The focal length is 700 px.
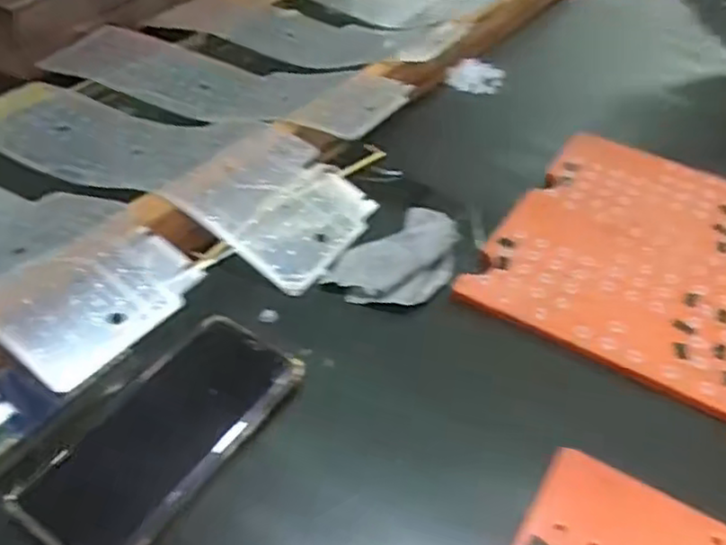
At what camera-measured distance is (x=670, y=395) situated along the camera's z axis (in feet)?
1.501

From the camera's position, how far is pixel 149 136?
630 mm

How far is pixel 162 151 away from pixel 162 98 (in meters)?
0.109

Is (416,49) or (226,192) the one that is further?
(416,49)

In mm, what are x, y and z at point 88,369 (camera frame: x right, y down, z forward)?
(-165, 58, 418)

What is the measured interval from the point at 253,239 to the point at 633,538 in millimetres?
317

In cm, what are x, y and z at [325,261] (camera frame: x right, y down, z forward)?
(-2.8, -0.8, 52.8)

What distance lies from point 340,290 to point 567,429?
8.81 inches

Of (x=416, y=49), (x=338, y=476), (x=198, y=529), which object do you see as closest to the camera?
(x=198, y=529)

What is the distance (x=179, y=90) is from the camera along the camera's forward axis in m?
0.696

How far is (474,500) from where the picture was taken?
21.02 inches

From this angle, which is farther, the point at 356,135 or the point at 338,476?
the point at 356,135

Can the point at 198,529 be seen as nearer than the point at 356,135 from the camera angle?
Yes

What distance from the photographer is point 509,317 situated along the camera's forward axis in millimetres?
485

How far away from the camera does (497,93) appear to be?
0.759 metres

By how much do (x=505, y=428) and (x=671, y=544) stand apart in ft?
0.626

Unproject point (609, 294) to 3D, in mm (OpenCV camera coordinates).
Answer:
(181, 16, 512)

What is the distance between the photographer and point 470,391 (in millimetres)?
542

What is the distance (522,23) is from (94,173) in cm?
54.8

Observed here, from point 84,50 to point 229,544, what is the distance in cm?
55.4

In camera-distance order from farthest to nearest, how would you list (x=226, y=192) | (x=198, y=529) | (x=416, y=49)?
(x=416, y=49) → (x=226, y=192) → (x=198, y=529)

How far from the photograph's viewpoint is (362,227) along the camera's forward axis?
556 mm

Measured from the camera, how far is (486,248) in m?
0.543
